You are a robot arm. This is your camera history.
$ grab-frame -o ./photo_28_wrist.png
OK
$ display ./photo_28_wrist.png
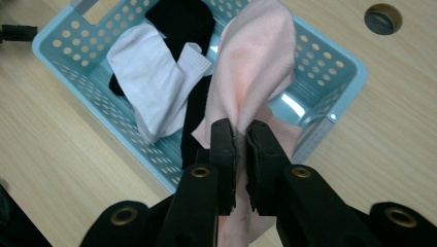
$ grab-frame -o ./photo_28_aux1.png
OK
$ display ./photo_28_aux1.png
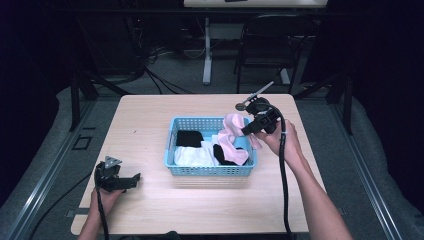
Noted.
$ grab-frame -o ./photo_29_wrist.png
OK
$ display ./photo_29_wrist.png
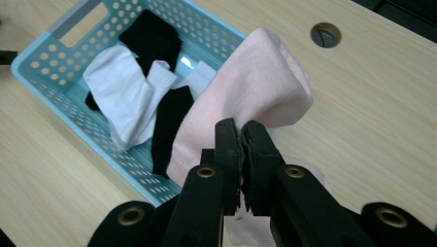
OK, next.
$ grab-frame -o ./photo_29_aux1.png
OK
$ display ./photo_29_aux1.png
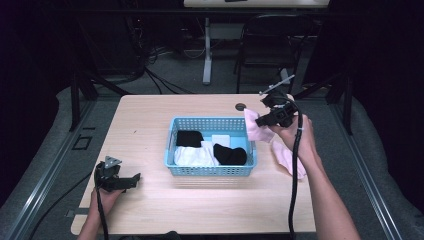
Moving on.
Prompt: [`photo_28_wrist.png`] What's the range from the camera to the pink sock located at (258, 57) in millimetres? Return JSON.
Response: {"value_mm": 105}

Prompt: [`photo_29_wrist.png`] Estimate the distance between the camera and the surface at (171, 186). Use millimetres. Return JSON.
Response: {"value_mm": 293}

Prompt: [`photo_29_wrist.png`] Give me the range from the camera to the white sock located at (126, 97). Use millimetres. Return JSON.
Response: {"value_mm": 307}

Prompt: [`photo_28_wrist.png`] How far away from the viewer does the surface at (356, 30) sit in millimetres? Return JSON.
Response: {"value_mm": 306}

